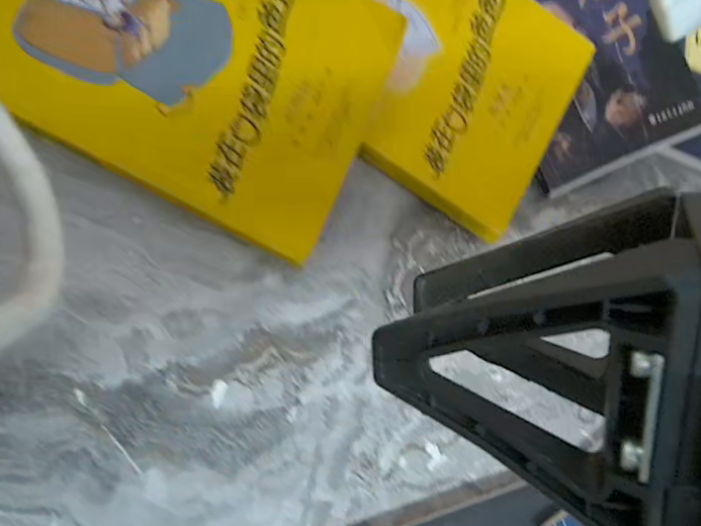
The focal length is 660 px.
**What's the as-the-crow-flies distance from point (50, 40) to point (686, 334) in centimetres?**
That's roughly 34.0 centimeters.

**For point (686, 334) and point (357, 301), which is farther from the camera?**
Point (357, 301) lies farther out.

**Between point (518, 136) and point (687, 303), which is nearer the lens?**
Point (687, 303) is the nearer one.

